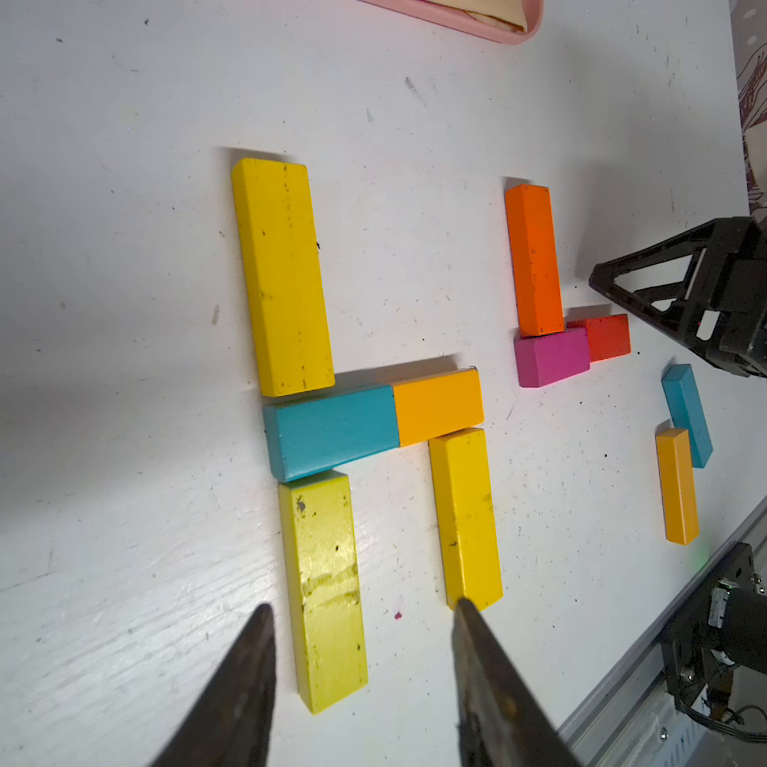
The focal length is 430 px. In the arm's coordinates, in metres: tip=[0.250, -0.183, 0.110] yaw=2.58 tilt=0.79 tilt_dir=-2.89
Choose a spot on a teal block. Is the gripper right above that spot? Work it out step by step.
Teal block: at (322, 433)
Spot straight below the gripper: (226, 524)
Gap right in the image: about 0.035 m
Gap up in the image: about 0.034 m
Image right, in the arm's axes = (cos(yaw), sin(yaw)) = (cos(2.58), sin(2.58)) = (-0.846, 0.533)
Image up, in the arm's axes = (-sin(yaw), cos(yaw)) = (-0.533, -0.846)
Move = gap right * image right + gap up * image up = 0.035 * (-0.846, 0.533) + 0.034 * (-0.533, -0.846) = (-0.048, -0.010) m
Goal = tip + move = (0.250, -0.183) + (-0.048, -0.010) = (0.202, -0.193) m
Length of the move = sqrt((-0.048)^2 + (-0.010)^2) = 0.049 m
Lined up (within 0.02 m)? 0.049 >= 0.02, so no
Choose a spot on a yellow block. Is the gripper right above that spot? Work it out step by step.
Yellow block: at (271, 185)
Spot straight below the gripper: (226, 524)
Gap right in the image: about 0.011 m
Gap up in the image: about 0.130 m
Image right, in the arm's axes = (cos(yaw), sin(yaw)) = (cos(2.58), sin(2.58)) = (-0.846, 0.533)
Image up, in the arm's axes = (-sin(yaw), cos(yaw)) = (-0.533, -0.846)
Move = gap right * image right + gap up * image up = 0.011 * (-0.846, 0.533) + 0.130 * (-0.533, -0.846) = (-0.079, -0.104) m
Goal = tip + move = (0.250, -0.183) + (-0.079, -0.104) = (0.171, -0.287) m
Length of the move = sqrt((-0.079)^2 + (-0.104)^2) = 0.131 m
Lined up (within 0.02 m)? 0.131 >= 0.02, so no
